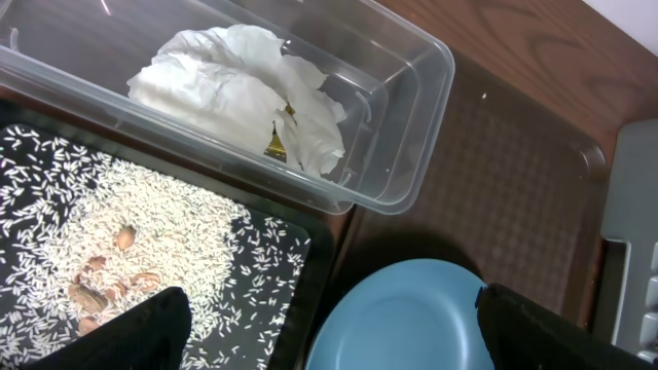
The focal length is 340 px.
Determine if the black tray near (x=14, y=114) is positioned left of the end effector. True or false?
True
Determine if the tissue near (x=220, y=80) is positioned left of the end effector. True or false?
True
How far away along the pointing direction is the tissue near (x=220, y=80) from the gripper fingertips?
Around 158 millimeters
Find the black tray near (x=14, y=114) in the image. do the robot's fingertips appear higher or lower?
Lower
